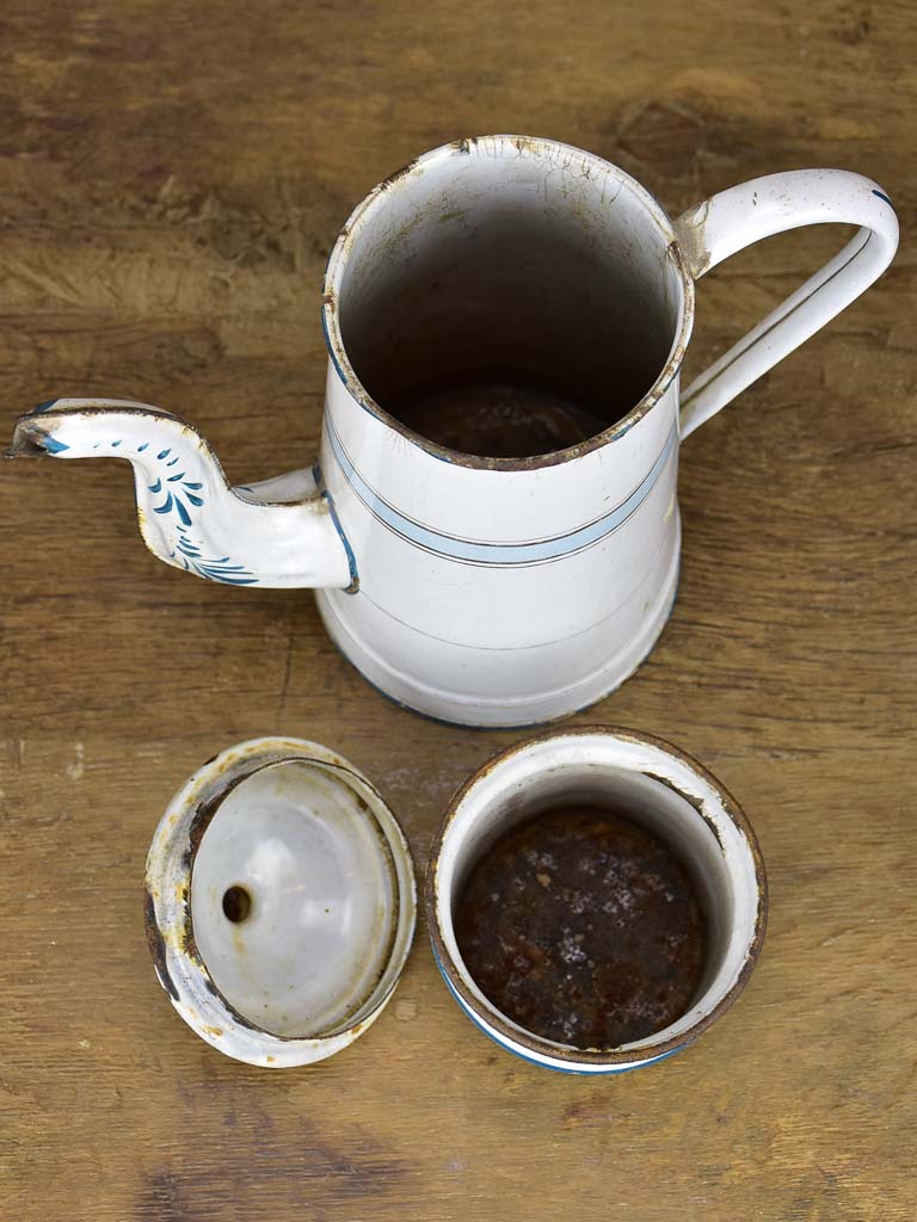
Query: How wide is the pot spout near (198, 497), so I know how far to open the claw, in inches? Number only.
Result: 1.4
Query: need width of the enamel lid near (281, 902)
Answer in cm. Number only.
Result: 10.9
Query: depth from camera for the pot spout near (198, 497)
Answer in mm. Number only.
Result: 647
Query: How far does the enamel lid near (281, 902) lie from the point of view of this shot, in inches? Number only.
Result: 28.0
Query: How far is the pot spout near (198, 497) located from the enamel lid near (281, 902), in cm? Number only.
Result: 14.9
